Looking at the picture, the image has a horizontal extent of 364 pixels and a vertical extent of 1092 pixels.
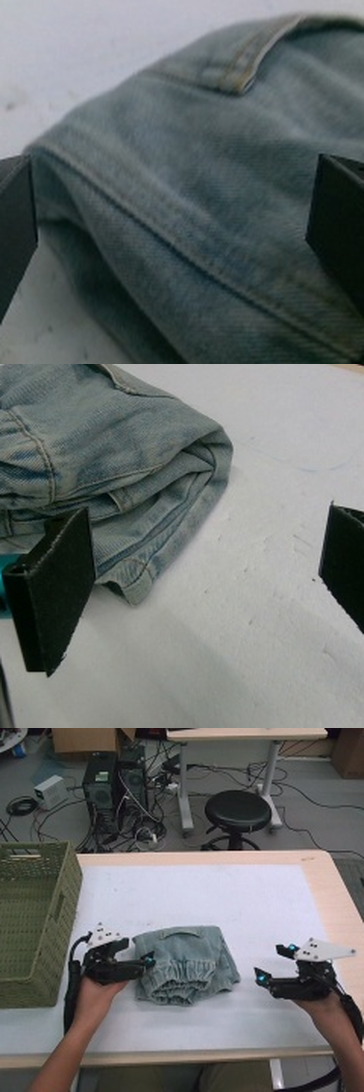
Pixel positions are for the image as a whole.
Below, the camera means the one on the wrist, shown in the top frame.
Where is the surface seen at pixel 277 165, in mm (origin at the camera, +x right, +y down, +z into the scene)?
(24, -4, 108)

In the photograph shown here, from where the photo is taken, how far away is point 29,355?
0.12 m

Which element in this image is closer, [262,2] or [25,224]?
[25,224]

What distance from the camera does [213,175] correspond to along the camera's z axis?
4.24 inches

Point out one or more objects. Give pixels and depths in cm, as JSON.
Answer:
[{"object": "denim", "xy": [226, 235], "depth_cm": 9.6}]

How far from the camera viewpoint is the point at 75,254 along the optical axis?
0.13 metres

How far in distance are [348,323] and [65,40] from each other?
0.21 meters

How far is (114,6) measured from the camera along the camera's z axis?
27.0 centimetres

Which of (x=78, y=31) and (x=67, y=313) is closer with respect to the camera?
(x=67, y=313)

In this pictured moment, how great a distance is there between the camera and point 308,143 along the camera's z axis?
0.368ft

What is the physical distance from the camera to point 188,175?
107 millimetres

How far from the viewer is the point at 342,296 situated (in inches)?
3.55

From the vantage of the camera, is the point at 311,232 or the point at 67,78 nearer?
the point at 311,232

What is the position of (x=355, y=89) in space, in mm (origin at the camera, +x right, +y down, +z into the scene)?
(57, -31, 144)

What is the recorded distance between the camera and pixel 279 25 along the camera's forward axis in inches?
5.97

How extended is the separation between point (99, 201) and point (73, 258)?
0.04 meters

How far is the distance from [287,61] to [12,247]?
0.11 metres
